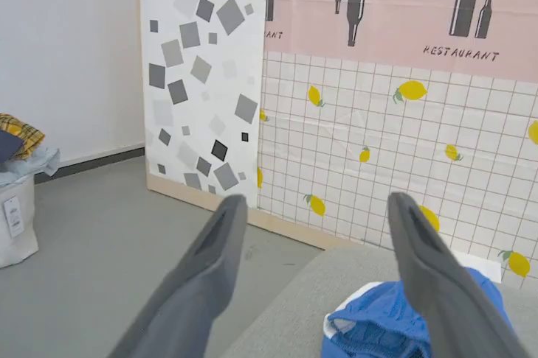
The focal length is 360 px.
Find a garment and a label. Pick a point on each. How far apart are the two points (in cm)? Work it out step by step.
Garment: pixel (375, 344), depth ≈ 34.0 cm
Label: pixel (11, 205), depth ≈ 95.6 cm
Difference across the image ≈ 86.2 cm
Depth difference = 95.6 − 34.0 = 61.6 cm
Total distance = √(difference across the image² + depth difference²) = √(86.2² + 61.6²) = 105.9 cm
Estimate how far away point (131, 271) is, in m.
1.03
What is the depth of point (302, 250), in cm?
118.5
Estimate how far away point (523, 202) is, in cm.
88.2
